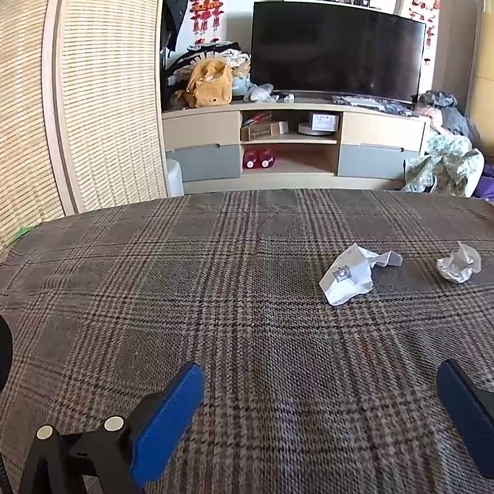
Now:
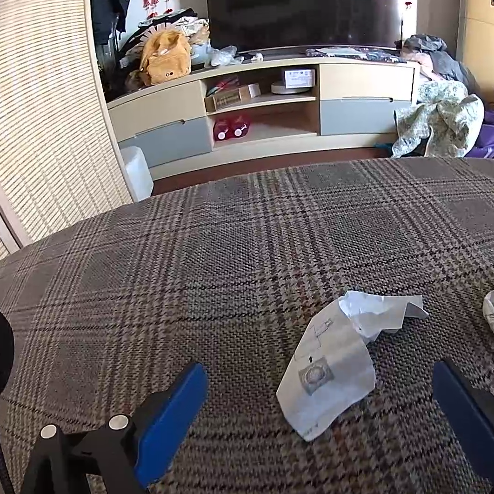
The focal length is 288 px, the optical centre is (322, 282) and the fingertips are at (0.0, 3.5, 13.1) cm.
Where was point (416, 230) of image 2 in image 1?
[401, 230]
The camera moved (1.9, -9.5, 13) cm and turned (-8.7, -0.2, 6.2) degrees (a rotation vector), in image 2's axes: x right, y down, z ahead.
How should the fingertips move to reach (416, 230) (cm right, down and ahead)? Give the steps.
Same point in image 1: (401, 230)
Lens distortion: small
Corrected for the turn = (401, 230) rotated by (8.7, 0.2, -6.2) degrees = (397, 174)
Shift in y = 174 − 230 = -56 px
Pixels from centre = 174 − 282 = -108 px
Depth = (focal length × move down − pixels from centre × move ahead) ÷ shift = (288 × (-9.5) − (-108) × 13) ÷ (-56) = (-2736 − (-1404)) ÷ (-56) = -1332 ÷ (-56) = 23.8 cm
Right of the camera ≈ 8.2 cm
Down from the camera ≈ -4.5 cm
From the fingertips = (right, down, depth) − fingertips = (8.2, -4.5, 23.8) − (0.0, 3.5, 13.1) = (8.2, -8.0, 10.7) cm
Would the fingertips close on that exact spot? no
